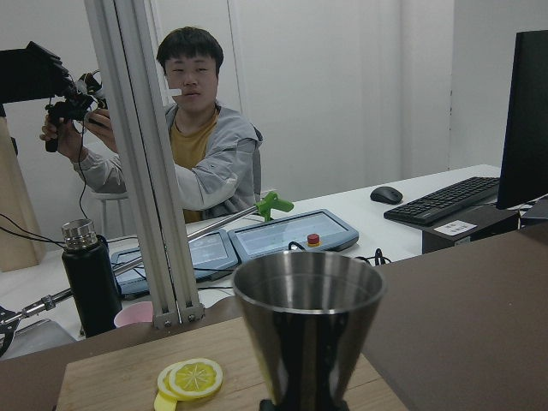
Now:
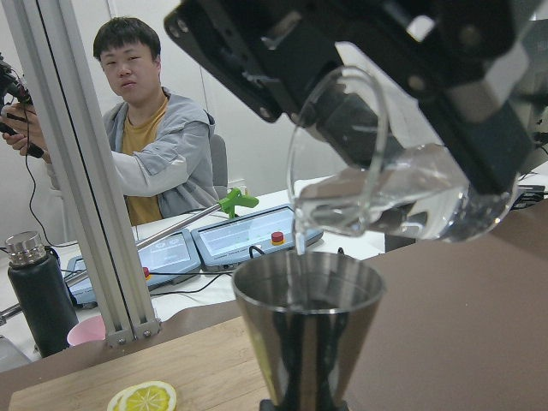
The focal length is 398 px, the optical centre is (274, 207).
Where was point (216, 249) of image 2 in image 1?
[252, 249]
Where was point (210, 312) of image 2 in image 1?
hidden
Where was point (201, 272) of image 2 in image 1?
hidden
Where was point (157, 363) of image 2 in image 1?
[202, 343]
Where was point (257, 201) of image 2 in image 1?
[292, 206]
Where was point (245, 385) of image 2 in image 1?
hidden
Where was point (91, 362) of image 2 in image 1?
[139, 341]
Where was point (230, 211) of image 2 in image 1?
[266, 214]
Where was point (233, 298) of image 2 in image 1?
hidden
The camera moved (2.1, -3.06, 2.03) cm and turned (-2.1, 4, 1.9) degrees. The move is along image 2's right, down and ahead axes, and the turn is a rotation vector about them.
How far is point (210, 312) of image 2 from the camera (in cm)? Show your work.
Match in image 1: hidden, so can't triangulate
Depth ≈ 57.4 cm
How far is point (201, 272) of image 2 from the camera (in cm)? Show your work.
Match in image 1: hidden, so can't triangulate
Depth ≈ 86.9 cm
